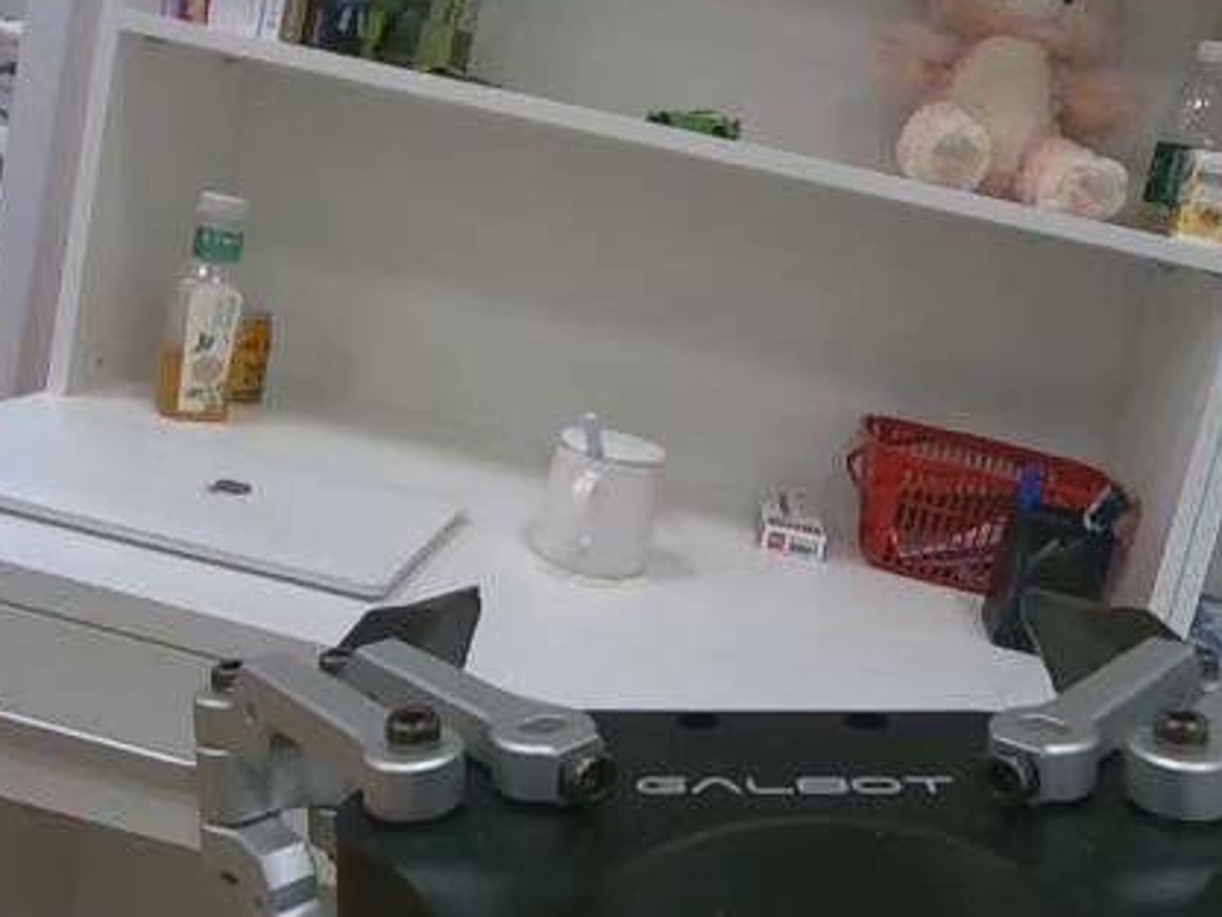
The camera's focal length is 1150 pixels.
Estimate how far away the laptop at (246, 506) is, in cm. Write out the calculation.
Real size ≈ 31.0 cm
Edge pixels: (18, 452), (431, 551)
Size in pixels = √((431 - 18)² + (551 - 452)²) = 425 px
Distance from the camera = focal length × real size / size in pixels = 1150 × 31.0 / 425 = 83.9 cm
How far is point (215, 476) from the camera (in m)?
0.856
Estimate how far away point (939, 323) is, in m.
1.176
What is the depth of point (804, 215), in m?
1.174
